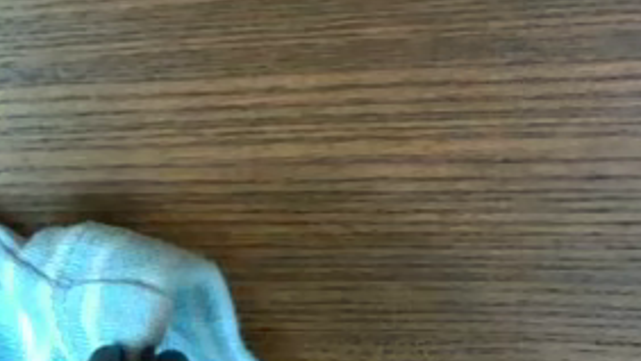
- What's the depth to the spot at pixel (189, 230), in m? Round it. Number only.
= 0.14
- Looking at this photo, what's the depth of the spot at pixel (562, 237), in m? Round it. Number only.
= 0.14
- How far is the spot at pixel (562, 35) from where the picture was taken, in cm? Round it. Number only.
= 13
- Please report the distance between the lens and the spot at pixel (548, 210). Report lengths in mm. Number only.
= 138
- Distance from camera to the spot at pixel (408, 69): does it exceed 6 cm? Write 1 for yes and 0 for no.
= 1
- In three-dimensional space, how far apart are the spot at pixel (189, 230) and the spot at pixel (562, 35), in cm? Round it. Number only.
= 7
